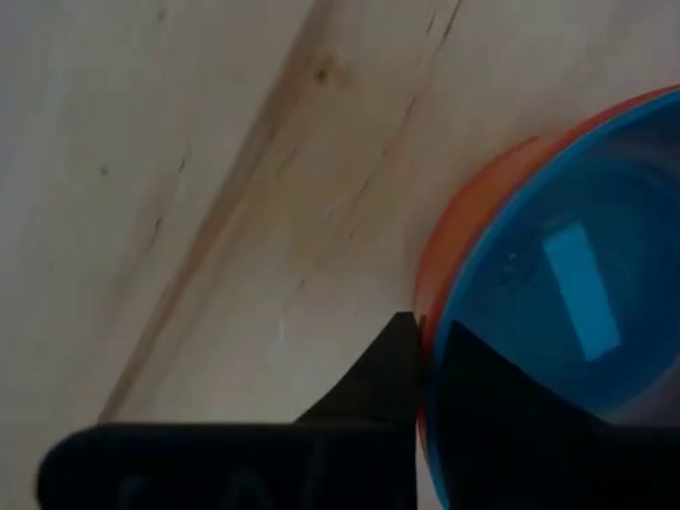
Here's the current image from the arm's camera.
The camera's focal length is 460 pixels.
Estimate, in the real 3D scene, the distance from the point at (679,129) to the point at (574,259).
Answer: It comes to 4.3 cm.
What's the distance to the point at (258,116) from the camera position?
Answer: Its depth is about 12.0 cm.
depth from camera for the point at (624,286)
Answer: Somewhere near 13.3 cm.
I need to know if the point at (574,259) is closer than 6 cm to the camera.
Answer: no
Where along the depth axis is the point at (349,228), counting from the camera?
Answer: The depth is 13.0 cm.
